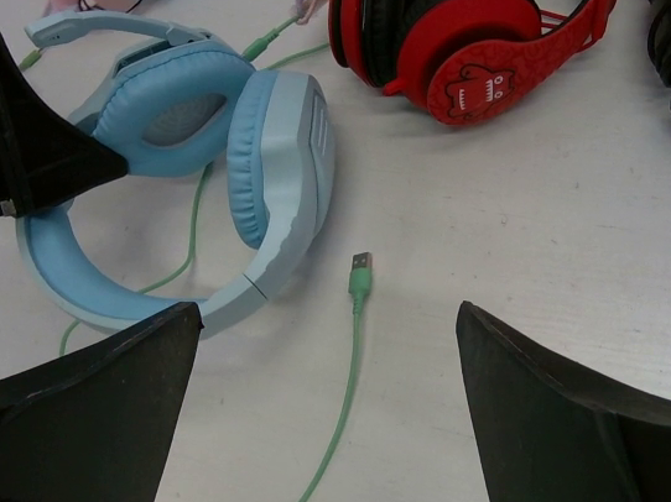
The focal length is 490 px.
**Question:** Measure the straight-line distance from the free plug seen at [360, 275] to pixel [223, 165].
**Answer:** 16.4 cm

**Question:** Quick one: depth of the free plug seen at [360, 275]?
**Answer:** 31.3 cm

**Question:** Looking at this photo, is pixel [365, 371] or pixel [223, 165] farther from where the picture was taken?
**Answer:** pixel [223, 165]

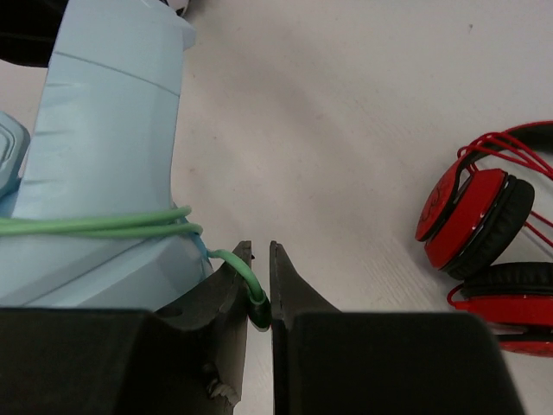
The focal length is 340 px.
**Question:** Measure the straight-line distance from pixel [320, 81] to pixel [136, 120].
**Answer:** 30.5 cm

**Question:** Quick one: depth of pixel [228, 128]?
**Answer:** 38.4 cm

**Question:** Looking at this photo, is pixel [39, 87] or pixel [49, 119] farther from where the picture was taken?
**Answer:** pixel [39, 87]

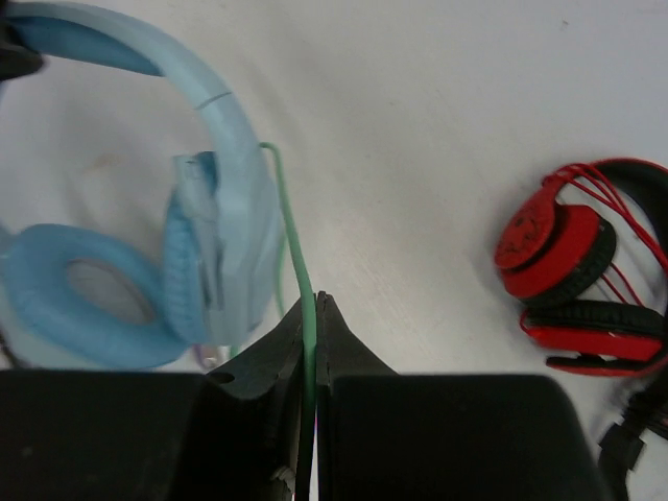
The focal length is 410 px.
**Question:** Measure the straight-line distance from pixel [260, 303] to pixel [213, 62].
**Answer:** 23.2 cm

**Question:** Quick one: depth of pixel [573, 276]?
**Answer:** 27.9 cm

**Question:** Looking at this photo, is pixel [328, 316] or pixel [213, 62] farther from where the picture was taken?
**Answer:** pixel [213, 62]

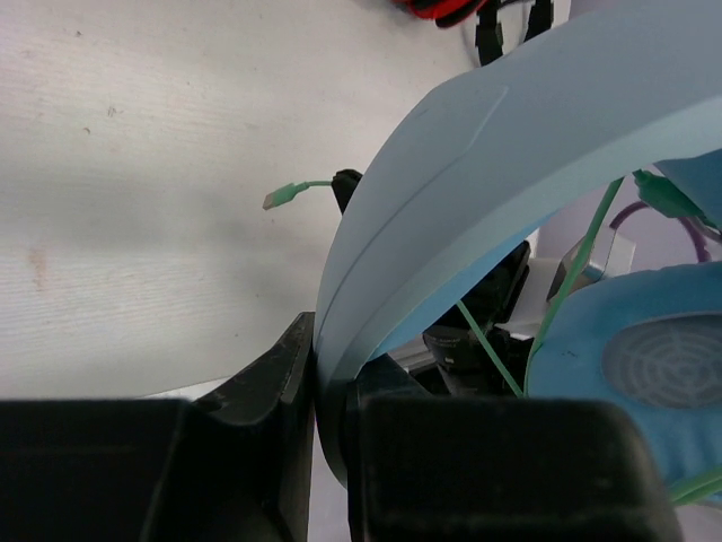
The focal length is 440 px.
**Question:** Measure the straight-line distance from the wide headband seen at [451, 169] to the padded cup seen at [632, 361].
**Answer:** 13.7 cm

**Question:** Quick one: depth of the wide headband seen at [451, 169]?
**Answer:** 7.9 cm

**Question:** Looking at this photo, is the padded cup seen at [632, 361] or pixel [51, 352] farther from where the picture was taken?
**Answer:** pixel [51, 352]

